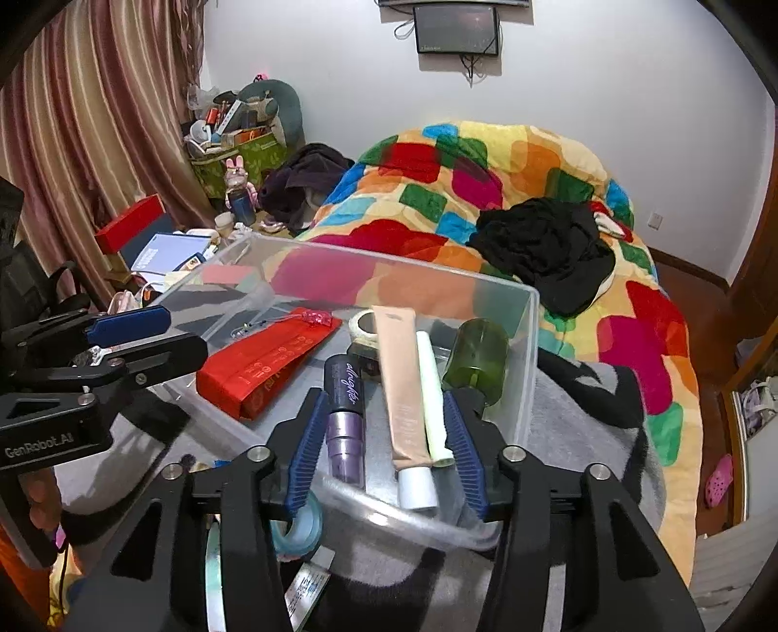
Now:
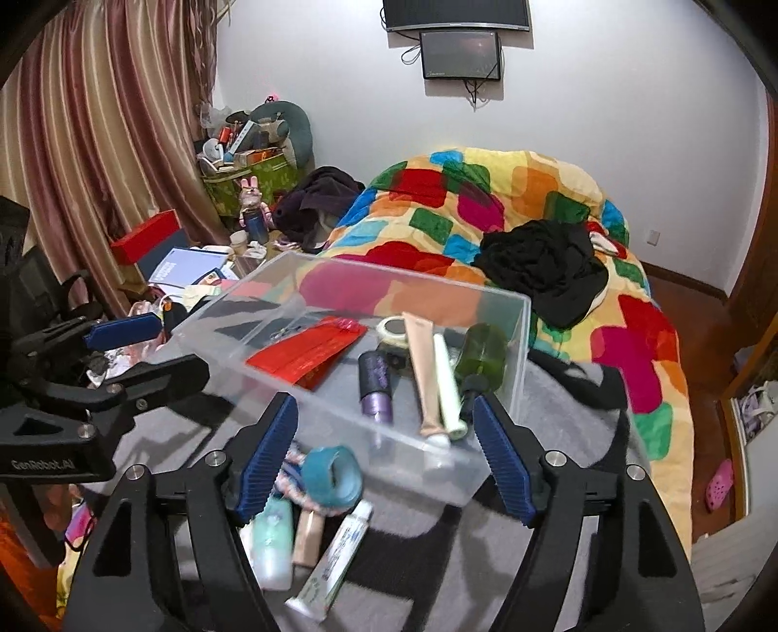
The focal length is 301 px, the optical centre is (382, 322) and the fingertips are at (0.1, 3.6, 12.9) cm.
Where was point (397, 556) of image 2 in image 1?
[365, 607]
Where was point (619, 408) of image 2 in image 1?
[638, 425]
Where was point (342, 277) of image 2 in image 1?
[319, 261]
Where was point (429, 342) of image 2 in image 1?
[408, 341]
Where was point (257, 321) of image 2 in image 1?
[219, 314]
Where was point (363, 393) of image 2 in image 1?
[329, 409]
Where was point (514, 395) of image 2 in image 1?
[521, 415]
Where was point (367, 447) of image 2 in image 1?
[330, 479]
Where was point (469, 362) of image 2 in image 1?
[462, 370]
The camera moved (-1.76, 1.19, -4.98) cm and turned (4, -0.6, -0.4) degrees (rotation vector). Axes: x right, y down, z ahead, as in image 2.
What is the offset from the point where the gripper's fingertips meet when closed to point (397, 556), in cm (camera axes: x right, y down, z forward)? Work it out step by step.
Match in image 1: (365, 607)
Lens distortion: too large to triangulate
Estimated depth ≈ 14.1 cm
Right of the camera ≈ 0.9 cm
Down from the camera ≈ 14.1 cm
Offset = (right, down, depth) - fingertips = (0.9, 14.1, 14.1) - (0.1, 3.6, 12.9) = (0.8, 10.5, 1.2) cm
Between the fingers? no
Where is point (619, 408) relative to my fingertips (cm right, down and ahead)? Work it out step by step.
Match in image 1: (638, 425)
Lens distortion: too large to triangulate
Estimated depth ≈ 19.1 cm
Right of the camera ≈ 20.3 cm
Down from the camera ≈ 7.3 cm
Offset = (right, down, depth) - fingertips = (20.3, 7.3, 19.1) - (0.1, 3.6, 12.9) = (20.2, 3.7, 6.2) cm
Between the fingers? no
